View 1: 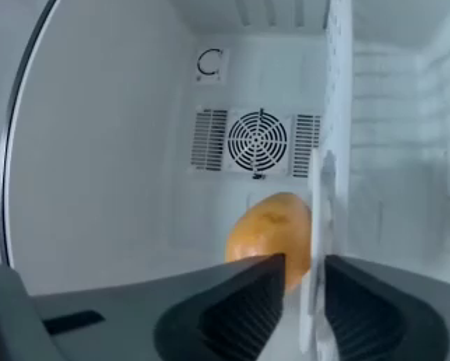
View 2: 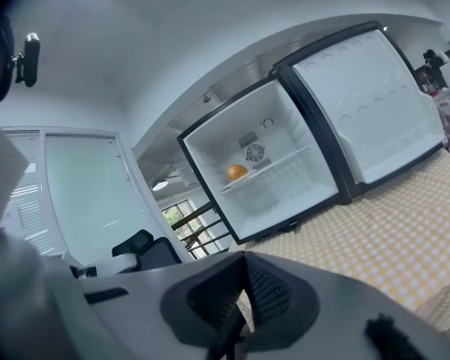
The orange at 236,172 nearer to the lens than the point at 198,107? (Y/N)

Y

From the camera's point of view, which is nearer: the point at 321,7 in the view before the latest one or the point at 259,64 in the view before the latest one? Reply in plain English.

The closer one is the point at 321,7 in the view before the latest one.

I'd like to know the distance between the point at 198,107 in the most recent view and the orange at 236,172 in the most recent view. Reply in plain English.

Estimated: 3658 millimeters.

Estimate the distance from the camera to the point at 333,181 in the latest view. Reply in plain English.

About 321 millimeters from the camera.

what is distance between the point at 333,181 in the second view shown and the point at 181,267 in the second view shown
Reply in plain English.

~438 millimeters

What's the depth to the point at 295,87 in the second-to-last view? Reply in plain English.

Roughly 258 millimeters.

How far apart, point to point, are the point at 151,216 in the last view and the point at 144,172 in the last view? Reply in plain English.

About 3112 millimeters.

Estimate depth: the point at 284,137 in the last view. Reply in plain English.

It's about 525 millimeters away.

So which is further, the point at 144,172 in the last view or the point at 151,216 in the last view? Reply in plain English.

The farther one is the point at 144,172 in the last view.

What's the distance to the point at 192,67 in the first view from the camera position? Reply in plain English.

Estimated at 307 millimeters.

